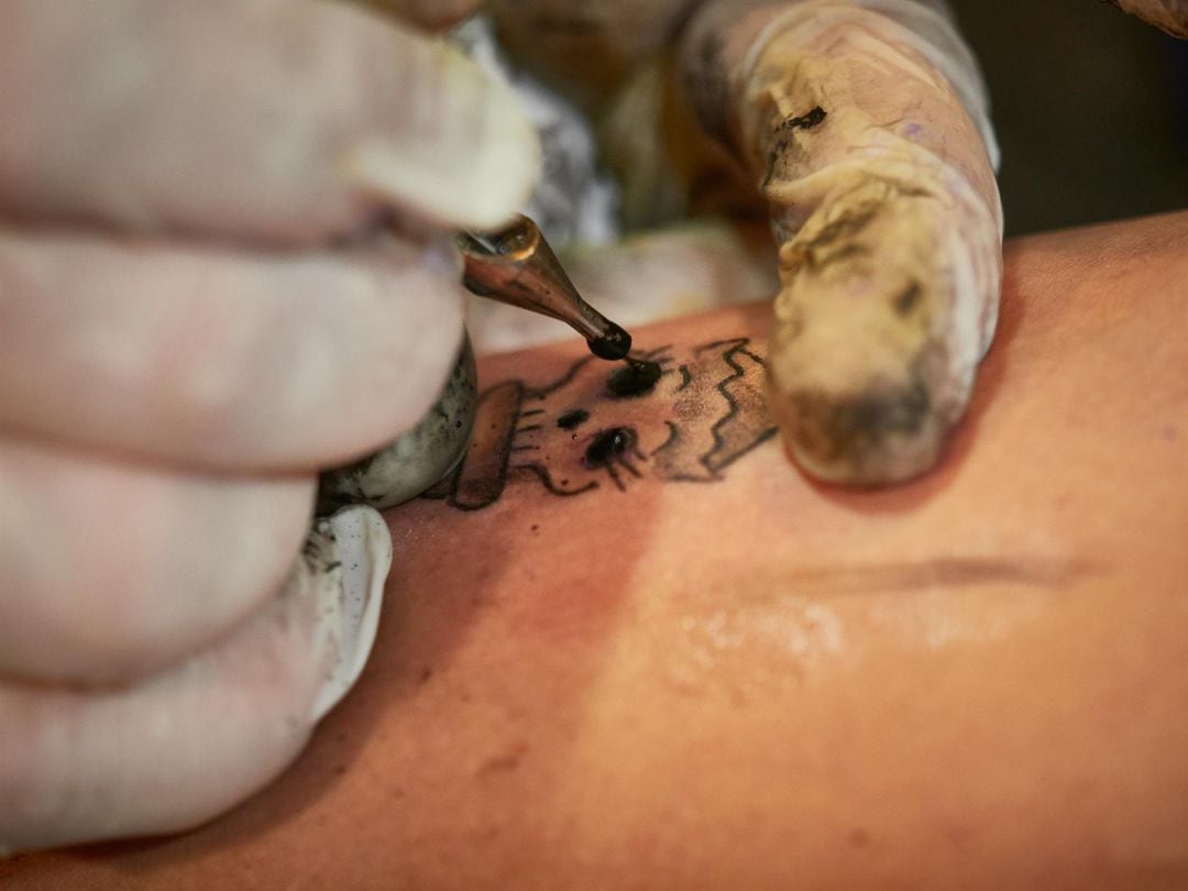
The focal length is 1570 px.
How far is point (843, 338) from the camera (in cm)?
12.3
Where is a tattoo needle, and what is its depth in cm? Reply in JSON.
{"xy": [535, 283], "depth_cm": 13.9}
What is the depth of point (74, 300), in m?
0.108
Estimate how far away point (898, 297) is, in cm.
12.4
